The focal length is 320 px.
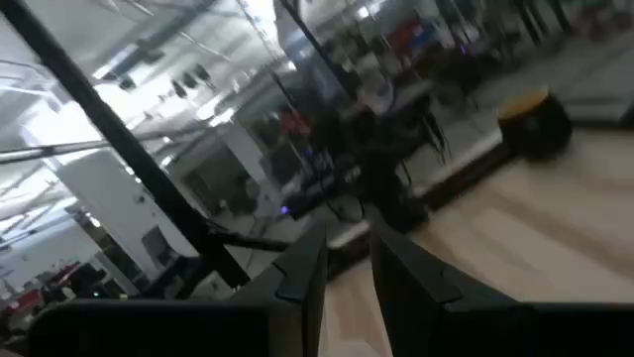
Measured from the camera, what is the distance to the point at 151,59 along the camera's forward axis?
12.814 ft

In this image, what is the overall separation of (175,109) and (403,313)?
4503mm

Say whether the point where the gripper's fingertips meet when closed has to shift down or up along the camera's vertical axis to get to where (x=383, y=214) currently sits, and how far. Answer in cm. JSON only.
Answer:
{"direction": "down", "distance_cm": 5.4}

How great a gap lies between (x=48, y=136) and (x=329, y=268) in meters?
4.71

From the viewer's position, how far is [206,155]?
4.21 m

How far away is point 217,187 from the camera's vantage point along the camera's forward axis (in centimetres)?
424.5

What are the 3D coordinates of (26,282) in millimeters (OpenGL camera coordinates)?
(-3328, -1168, -3653)

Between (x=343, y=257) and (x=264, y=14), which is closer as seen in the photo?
(x=343, y=257)

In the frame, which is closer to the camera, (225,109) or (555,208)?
(555,208)

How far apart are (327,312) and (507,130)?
0.48 m

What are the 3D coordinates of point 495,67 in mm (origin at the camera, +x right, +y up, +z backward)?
(2239, 1402, -4010)

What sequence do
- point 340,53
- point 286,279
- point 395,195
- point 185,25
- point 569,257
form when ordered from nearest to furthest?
point 286,279, point 569,257, point 395,195, point 340,53, point 185,25

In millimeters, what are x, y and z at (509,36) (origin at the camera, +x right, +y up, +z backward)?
(2366, 1765, -3925)

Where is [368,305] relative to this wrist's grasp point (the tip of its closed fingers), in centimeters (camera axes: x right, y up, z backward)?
(7.6, -19.5, -43.8)

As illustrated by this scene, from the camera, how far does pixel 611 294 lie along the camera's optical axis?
31.5 cm

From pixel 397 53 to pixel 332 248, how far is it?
13.001 ft

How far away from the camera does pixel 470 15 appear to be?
396.3 centimetres

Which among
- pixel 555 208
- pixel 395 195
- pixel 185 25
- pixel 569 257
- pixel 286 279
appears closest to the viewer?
pixel 286 279

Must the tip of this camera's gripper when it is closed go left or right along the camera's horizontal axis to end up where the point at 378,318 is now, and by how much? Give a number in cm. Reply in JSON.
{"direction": "right", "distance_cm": 8.6}

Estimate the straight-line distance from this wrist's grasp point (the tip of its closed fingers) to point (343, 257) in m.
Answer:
0.62

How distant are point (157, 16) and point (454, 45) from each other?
362.8 centimetres

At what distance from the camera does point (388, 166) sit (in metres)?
0.51

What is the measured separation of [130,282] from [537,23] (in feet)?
19.33

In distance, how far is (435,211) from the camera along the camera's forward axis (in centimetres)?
67.9

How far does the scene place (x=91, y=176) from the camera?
4185 mm

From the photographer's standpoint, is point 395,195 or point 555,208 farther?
point 395,195

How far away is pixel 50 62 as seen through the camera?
0.60 meters
